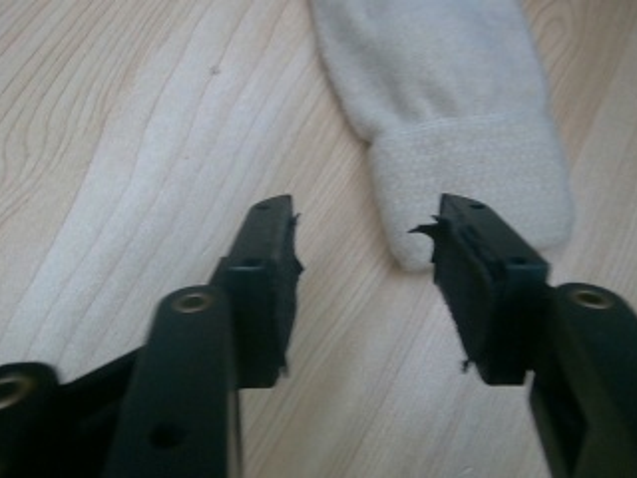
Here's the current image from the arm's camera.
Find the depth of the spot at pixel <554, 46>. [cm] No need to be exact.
~20 centimeters
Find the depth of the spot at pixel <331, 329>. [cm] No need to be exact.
~16 centimeters
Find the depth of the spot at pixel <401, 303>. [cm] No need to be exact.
~16 centimeters
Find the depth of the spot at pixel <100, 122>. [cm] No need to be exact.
~17 centimeters
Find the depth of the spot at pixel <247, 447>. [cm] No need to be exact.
~15 centimeters
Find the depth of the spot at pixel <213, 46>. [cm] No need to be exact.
~19 centimeters
